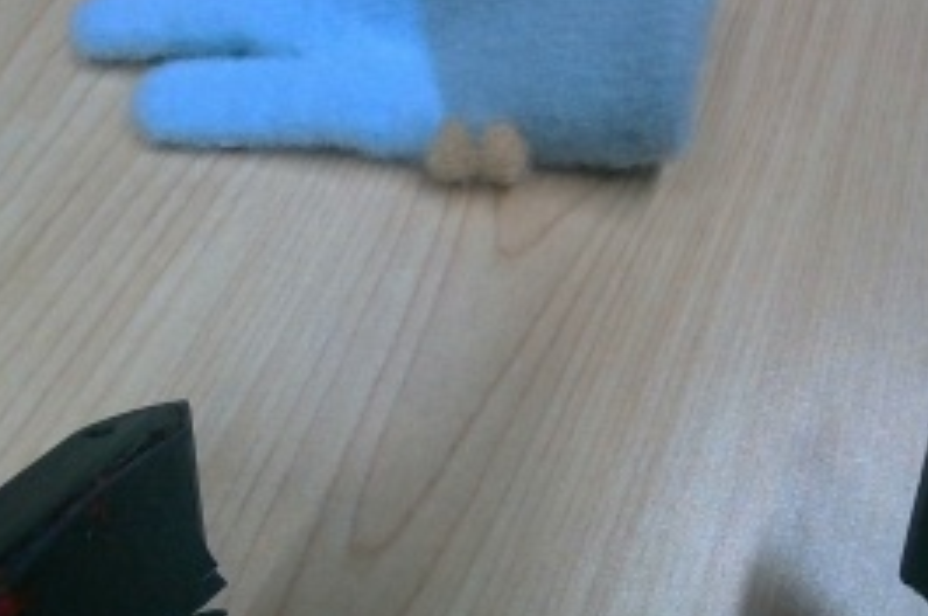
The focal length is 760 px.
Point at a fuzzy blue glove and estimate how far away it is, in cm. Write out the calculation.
Position in the image: (474, 85)
Endpoints: (141, 87), (695, 87)
Size in pixels = 695 − 141 = 554 px
Real size ≈ 10.3 cm
Depth = focal length × real size ÷ size in pixels = 760 × 10.3 ÷ 554 = 14.1 cm
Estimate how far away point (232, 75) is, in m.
0.143
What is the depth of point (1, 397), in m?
0.121
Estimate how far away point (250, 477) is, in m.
0.115
